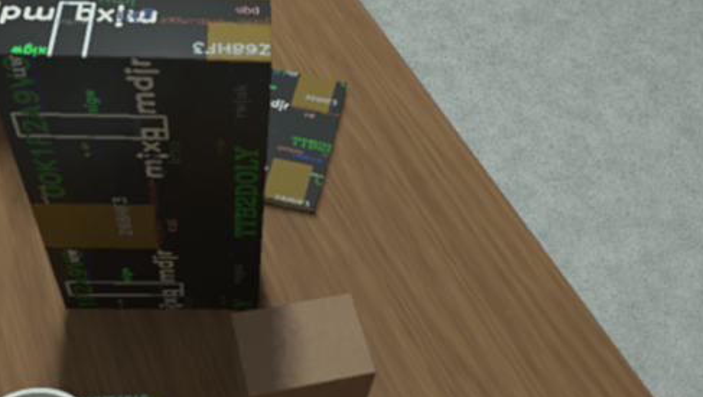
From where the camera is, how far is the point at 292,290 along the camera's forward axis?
26.46 inches

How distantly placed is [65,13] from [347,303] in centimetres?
29.6

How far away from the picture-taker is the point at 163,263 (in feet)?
1.930

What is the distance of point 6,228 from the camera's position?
674 mm

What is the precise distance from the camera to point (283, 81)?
2.696 ft

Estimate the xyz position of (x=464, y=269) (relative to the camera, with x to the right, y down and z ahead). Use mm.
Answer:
(102, 65, 711)

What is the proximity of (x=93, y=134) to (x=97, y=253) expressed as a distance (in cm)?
13.3

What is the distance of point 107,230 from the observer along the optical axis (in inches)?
21.63

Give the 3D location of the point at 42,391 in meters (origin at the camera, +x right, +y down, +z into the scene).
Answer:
(-0.206, 0.129, 0.491)

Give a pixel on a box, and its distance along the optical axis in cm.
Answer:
[300,360], 56.2 cm

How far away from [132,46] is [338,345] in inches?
10.57

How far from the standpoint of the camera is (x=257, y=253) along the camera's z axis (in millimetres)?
587

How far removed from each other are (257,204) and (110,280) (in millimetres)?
155

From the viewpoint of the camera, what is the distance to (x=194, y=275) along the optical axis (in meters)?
0.604

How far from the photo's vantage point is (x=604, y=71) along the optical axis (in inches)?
86.65
